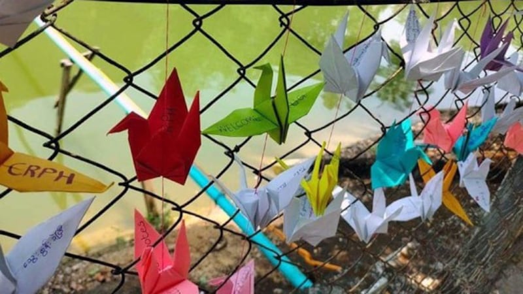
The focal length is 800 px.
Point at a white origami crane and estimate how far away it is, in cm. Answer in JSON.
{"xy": [267, 195], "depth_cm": 91.2}
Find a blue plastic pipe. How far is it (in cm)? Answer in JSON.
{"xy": [193, 172], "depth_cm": 239.8}
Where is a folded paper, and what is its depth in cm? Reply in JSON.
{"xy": [269, 109], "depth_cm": 87.2}
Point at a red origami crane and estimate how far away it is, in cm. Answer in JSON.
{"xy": [164, 135], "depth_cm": 79.1}
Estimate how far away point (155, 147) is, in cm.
78.9
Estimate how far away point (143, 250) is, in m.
0.875
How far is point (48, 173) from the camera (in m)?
0.731
